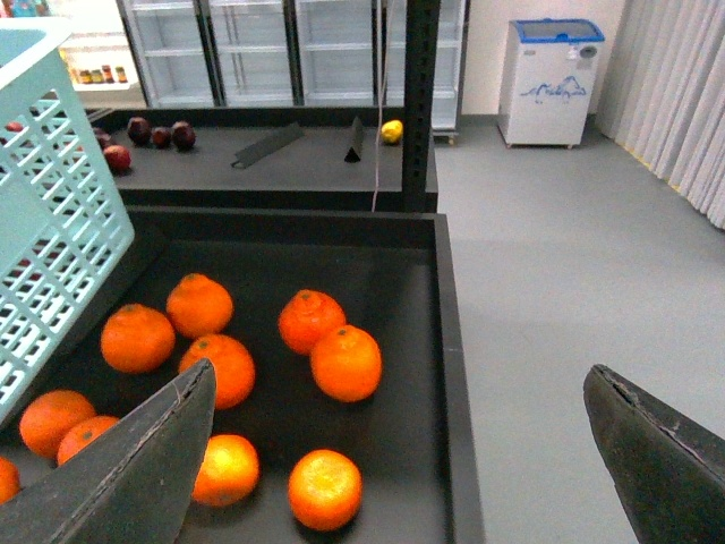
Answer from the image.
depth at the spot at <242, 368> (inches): 22
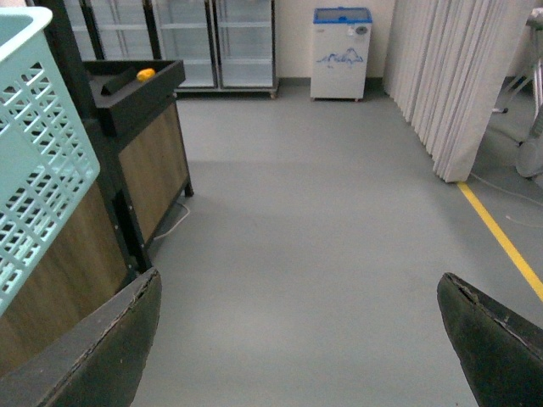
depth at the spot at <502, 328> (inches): 3
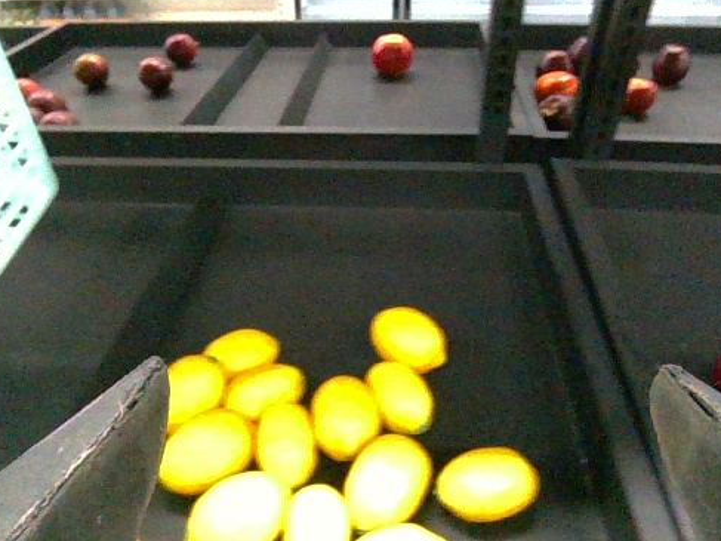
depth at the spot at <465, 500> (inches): 19
